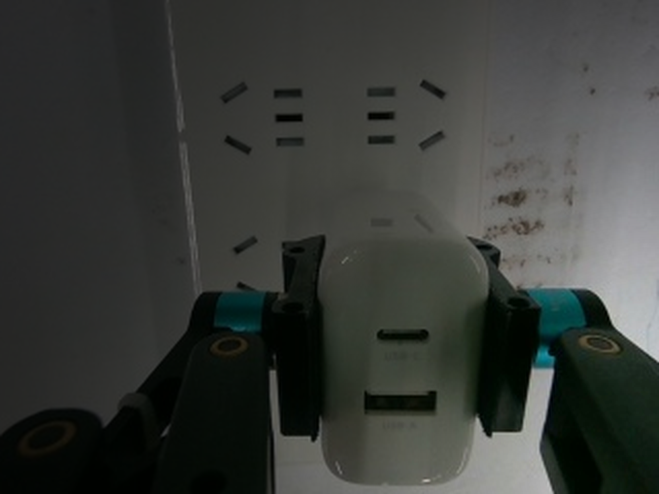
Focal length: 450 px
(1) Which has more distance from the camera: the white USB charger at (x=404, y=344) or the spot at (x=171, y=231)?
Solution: the spot at (x=171, y=231)
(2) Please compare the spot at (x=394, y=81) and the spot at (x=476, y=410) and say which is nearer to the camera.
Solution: the spot at (x=476, y=410)
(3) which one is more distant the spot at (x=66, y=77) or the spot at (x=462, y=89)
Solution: the spot at (x=66, y=77)
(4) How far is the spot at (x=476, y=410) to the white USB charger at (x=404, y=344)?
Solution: about 2.2 cm
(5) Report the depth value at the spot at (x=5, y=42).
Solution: about 14.0 cm
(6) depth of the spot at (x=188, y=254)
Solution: about 15.9 cm
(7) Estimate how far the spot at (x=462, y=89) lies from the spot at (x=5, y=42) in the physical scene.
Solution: about 13.9 cm
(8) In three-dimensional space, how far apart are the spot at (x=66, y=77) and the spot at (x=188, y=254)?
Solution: about 6.8 cm
